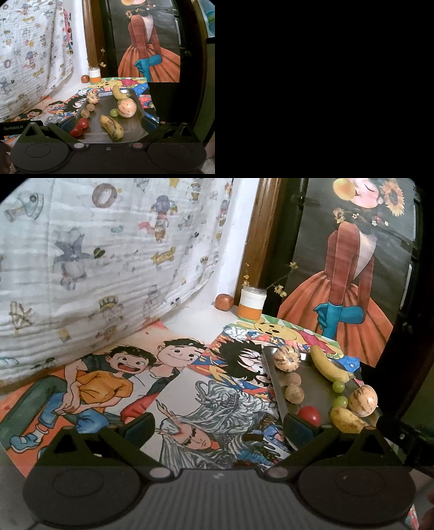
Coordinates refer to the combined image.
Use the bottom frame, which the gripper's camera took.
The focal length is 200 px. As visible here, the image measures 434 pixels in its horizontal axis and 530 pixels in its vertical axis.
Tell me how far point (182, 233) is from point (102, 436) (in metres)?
0.381

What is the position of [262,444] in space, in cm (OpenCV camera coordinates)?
(4.5, 8.3, 19.3)

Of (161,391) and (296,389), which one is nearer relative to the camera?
(161,391)

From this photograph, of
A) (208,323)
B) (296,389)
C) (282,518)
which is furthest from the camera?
(208,323)

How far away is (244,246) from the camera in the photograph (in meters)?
0.633

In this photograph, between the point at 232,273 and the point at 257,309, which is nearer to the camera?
the point at 257,309

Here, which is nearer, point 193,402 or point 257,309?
point 193,402

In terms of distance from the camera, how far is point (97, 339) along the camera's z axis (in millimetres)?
242

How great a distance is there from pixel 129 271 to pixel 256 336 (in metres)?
0.332

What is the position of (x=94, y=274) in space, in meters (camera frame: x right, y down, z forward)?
(-0.152, -0.110, 0.193)

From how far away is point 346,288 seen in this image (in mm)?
731

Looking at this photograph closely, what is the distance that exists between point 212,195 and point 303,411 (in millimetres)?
520

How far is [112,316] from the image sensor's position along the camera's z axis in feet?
0.833

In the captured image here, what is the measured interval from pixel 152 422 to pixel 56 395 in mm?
151

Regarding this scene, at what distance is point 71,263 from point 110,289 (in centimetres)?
7.7

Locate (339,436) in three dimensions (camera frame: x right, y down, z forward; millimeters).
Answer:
(59, 36, 81)

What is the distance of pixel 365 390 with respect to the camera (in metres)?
0.252

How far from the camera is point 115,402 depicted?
205mm

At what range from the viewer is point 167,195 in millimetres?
234

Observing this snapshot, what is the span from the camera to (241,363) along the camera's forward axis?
361mm

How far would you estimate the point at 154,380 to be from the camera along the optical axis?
0.864 feet

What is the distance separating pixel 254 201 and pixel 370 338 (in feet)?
2.636

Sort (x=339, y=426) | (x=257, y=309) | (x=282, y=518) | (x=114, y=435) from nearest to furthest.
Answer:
(x=282, y=518), (x=114, y=435), (x=339, y=426), (x=257, y=309)
